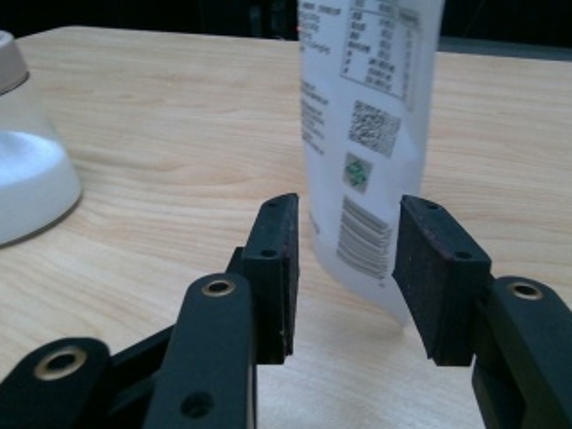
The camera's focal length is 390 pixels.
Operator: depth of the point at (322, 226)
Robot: ~6.8 in
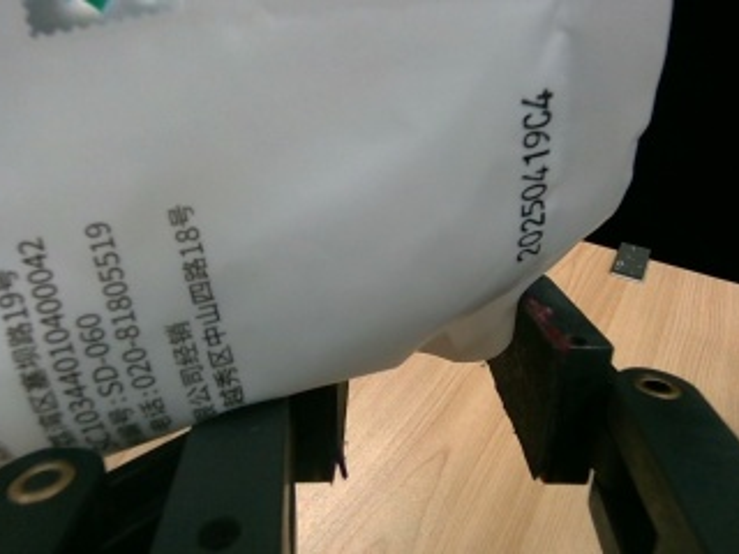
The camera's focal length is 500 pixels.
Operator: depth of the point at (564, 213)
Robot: ~2.6 in
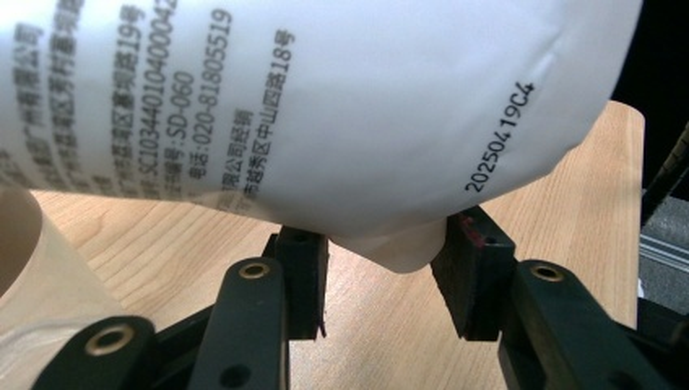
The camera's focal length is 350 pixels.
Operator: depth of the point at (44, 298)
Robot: ~3.6 in
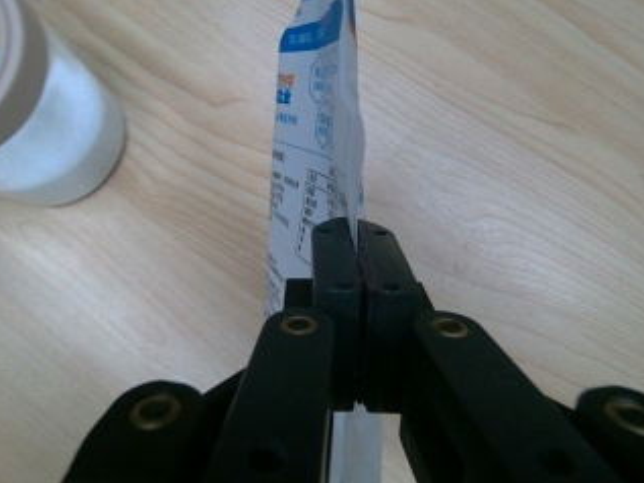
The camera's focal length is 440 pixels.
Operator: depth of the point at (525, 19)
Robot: ~10.2 in
